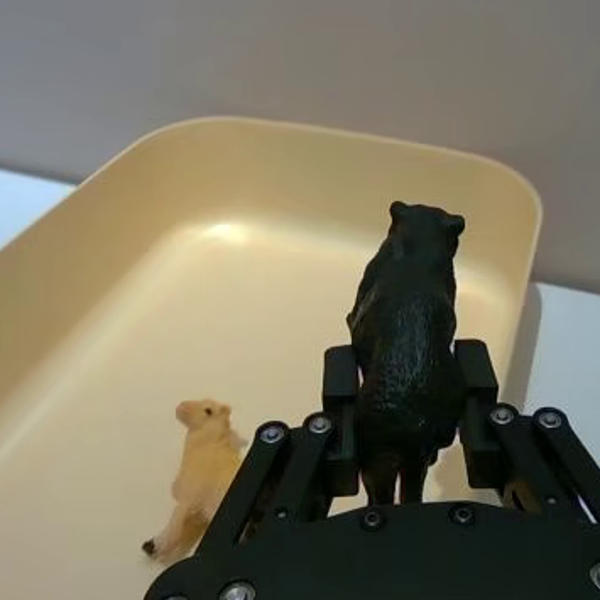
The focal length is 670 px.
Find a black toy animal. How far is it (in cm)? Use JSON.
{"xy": [408, 301], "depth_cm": 16.4}
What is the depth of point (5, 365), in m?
0.336
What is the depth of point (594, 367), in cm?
36.3
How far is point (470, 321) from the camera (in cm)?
38.4
